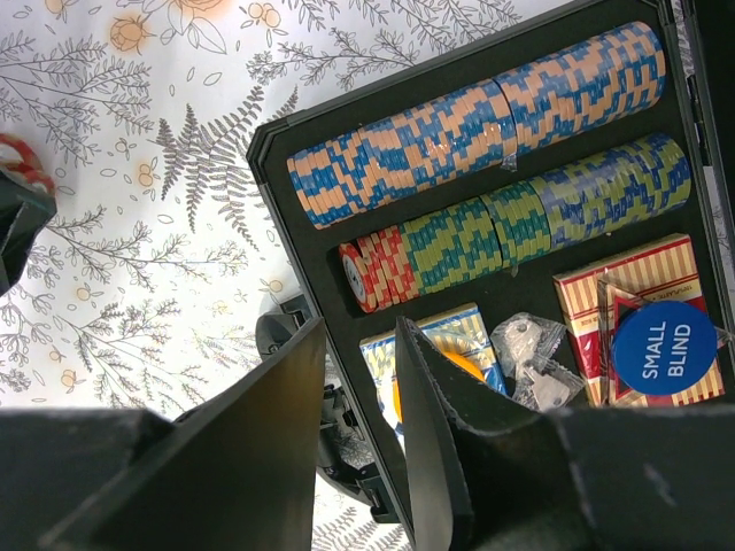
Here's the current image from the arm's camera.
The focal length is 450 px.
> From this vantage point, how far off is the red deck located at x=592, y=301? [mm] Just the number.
226
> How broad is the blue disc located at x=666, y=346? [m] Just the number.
0.050
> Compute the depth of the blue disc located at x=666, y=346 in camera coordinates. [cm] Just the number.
21.6
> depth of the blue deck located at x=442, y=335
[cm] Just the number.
23.1
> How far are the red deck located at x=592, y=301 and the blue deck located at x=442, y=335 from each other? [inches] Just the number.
3.0
